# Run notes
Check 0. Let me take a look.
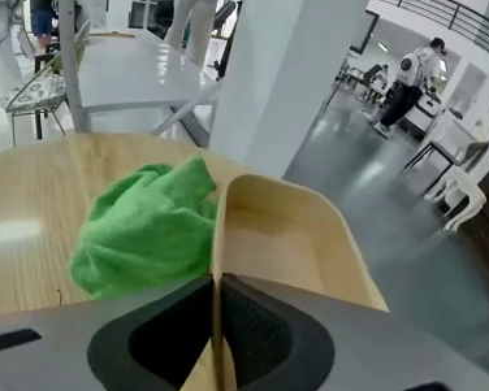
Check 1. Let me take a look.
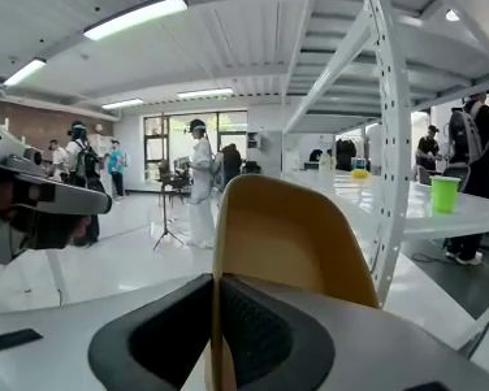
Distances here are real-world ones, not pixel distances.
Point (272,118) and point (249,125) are 574 mm apart.
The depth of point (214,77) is 3136 mm.
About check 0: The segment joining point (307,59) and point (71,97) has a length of 619 mm.
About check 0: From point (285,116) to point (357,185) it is 1194 mm.
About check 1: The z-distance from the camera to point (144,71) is 2957 mm.
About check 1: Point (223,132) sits 4409 mm from the camera.
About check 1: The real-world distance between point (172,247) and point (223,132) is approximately 2982 mm.
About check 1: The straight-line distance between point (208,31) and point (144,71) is 1666 mm.
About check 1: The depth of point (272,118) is 4372 mm.
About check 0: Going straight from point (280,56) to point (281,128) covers 212 mm.
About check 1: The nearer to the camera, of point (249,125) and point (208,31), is point (208,31).
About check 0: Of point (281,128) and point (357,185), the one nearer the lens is point (281,128).
